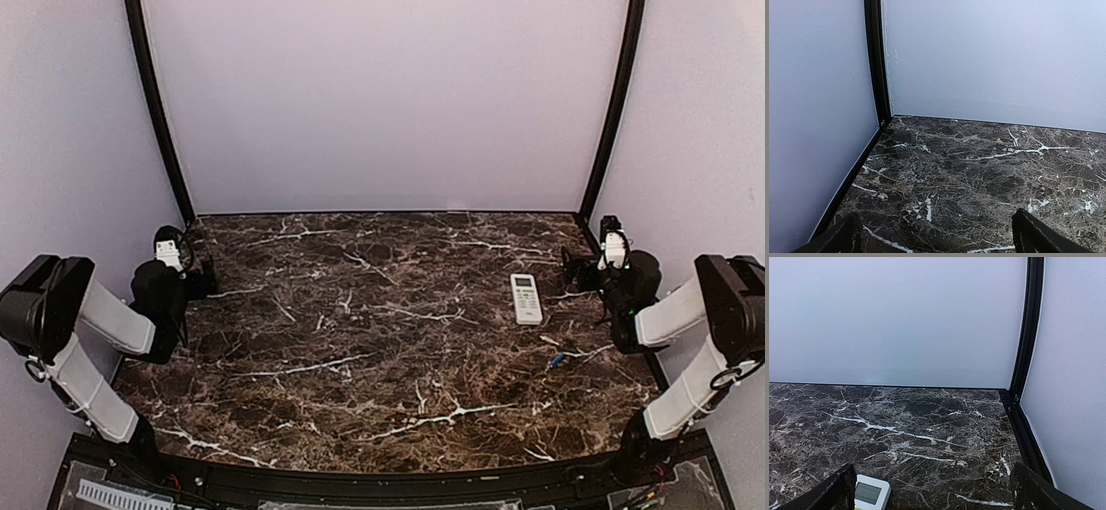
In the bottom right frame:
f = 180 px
Sideways move to line up with the black rail @ (1027, 430), please.
Answer: Right 20.7 centimeters.
Forward distance along the gripper's axis, fingertips to the black rail @ (1027, 430)?
Answer: About 21.1 centimeters.
